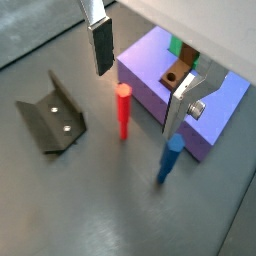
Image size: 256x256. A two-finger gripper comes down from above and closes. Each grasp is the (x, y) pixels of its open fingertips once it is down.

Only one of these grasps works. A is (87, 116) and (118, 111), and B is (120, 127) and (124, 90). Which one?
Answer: B

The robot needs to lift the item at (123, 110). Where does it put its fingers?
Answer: [[111, 107], [136, 107]]

